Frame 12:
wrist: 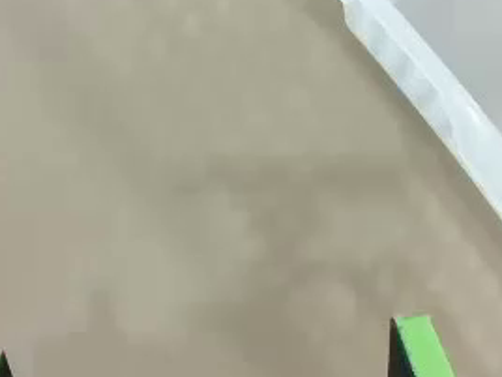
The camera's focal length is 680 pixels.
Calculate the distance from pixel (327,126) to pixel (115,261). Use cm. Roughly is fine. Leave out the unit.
9
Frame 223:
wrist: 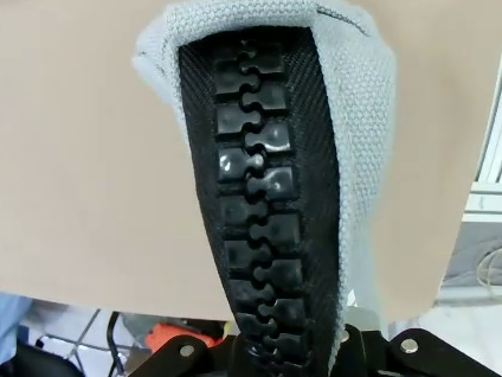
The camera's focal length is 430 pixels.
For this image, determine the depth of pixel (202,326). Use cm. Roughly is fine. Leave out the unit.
156
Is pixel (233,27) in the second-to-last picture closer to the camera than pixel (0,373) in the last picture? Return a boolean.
true
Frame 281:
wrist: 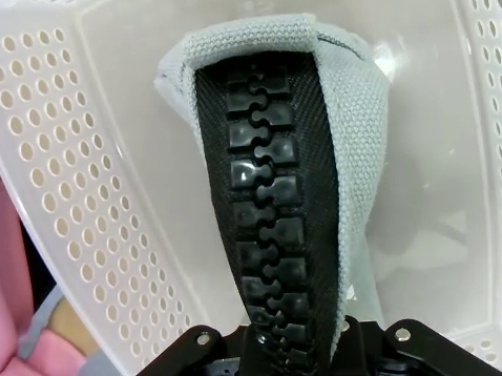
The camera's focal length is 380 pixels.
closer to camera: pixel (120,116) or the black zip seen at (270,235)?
black zip seen at (270,235)
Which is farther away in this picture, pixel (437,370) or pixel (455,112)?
pixel (455,112)
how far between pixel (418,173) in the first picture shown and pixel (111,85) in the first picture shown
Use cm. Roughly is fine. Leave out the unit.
12
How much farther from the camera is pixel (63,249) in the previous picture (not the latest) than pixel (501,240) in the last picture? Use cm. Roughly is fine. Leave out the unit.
21
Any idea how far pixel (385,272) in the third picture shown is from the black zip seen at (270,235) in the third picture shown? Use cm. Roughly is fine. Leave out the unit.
15
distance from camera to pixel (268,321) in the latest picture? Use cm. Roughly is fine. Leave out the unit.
8
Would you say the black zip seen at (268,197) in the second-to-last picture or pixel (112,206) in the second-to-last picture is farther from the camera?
pixel (112,206) in the second-to-last picture
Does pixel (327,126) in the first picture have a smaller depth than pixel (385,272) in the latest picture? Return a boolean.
false
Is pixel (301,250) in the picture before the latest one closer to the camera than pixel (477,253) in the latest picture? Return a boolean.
true
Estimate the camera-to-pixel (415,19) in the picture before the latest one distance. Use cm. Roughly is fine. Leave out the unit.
26
